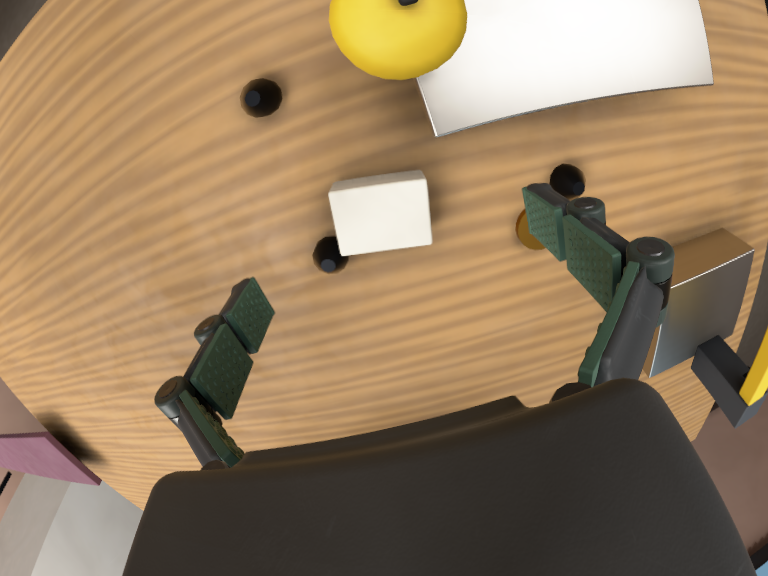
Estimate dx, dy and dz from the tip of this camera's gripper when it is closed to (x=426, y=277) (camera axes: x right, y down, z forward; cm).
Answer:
(3.0, 0.9, 9.9)

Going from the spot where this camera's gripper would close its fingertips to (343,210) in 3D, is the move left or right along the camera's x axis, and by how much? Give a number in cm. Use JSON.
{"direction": "left", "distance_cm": 2.7}

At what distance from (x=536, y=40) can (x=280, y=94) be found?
155mm

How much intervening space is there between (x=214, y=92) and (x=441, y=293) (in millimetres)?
224

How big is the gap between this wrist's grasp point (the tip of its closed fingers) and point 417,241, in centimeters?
5.8

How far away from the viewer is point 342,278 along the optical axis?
26.8 centimetres

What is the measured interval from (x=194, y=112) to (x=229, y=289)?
14.2 centimetres

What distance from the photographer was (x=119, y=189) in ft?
0.727

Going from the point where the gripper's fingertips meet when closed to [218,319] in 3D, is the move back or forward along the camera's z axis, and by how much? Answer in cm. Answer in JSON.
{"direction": "back", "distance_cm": 2.6}

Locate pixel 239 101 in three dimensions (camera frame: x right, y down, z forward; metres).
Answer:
(-0.095, -0.123, 0.197)

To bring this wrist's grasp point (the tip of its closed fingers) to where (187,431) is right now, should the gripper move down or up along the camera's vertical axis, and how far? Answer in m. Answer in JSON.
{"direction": "down", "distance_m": 0.065}

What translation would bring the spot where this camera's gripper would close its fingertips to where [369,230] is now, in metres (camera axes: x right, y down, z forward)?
(-0.012, -0.019, 0.049)

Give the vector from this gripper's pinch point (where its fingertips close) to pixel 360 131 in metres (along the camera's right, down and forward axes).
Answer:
(-0.018, -0.083, 0.042)

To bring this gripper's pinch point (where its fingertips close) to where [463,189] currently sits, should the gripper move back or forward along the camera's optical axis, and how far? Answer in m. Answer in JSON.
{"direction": "forward", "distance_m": 0.063}

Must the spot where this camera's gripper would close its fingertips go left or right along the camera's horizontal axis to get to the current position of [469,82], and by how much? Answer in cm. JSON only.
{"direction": "right", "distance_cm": 4.2}

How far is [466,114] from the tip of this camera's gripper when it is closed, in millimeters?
86

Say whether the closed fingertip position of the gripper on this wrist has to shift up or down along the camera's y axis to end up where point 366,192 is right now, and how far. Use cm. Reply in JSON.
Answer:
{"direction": "up", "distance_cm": 4.0}

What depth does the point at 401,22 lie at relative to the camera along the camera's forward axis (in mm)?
113

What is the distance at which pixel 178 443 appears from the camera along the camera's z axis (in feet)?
1.302

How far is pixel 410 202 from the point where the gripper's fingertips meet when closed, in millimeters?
54
